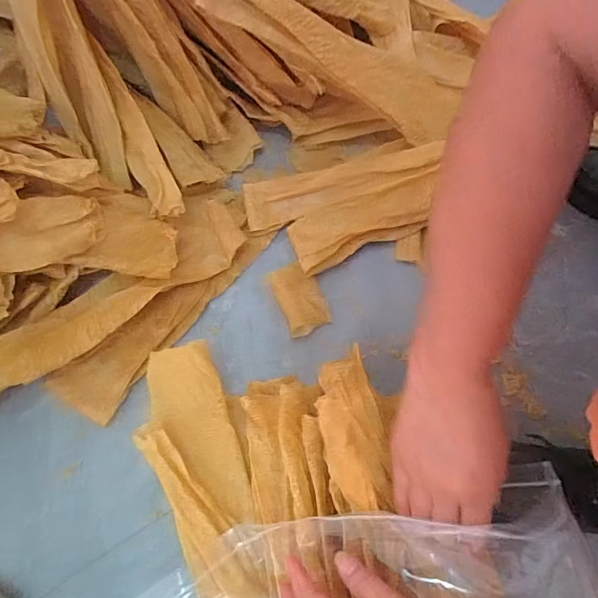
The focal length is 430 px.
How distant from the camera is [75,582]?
0.418 m

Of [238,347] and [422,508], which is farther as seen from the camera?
[238,347]

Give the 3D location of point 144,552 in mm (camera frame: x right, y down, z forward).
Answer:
(-156, 256, 431)

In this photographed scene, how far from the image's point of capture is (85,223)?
456 mm

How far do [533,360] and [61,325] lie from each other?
54.7 cm

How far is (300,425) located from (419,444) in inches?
5.65

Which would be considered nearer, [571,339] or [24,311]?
[24,311]

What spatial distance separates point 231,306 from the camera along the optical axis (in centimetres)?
53.2

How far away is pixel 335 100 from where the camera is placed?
60.2 centimetres

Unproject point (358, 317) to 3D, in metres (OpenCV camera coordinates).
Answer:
(0.074, 0.023, 0.535)

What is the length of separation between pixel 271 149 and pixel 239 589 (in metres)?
0.524

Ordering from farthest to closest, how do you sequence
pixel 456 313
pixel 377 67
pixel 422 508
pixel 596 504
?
pixel 377 67
pixel 596 504
pixel 422 508
pixel 456 313

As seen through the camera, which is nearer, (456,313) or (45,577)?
(456,313)

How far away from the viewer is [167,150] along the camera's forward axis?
54.1cm

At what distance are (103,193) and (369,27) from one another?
0.406 meters

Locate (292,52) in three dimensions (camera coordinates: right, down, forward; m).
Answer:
(-0.008, -0.281, 0.487)

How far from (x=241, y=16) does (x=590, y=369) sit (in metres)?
0.573

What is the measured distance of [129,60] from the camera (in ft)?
1.923

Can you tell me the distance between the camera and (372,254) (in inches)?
22.08

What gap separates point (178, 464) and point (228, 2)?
46.6 cm

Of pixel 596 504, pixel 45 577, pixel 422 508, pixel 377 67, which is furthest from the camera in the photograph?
pixel 377 67

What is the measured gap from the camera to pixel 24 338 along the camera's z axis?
441 millimetres

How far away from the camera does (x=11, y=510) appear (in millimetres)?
440
